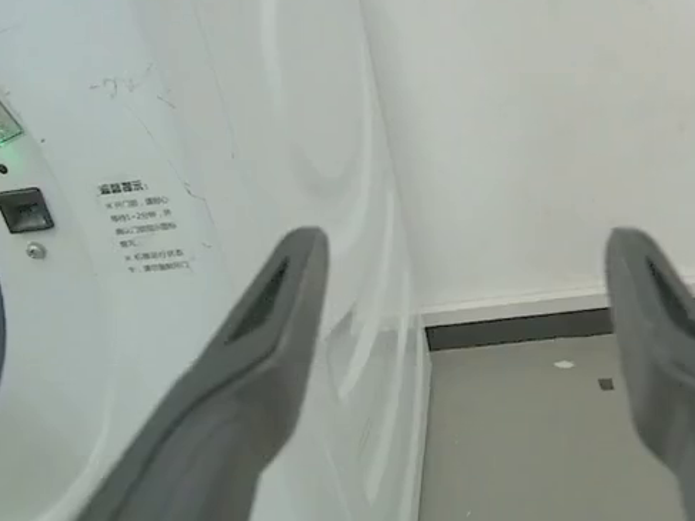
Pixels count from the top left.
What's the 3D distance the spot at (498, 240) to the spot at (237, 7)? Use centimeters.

Close to 56.2 cm.

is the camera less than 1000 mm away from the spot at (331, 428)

Yes.

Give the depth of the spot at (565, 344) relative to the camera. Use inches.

About 36.2 in from the camera.

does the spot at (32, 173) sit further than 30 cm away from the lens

Yes.

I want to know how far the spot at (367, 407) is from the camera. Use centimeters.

That's 57.8 cm.

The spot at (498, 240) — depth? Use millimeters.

880 mm, roughly.

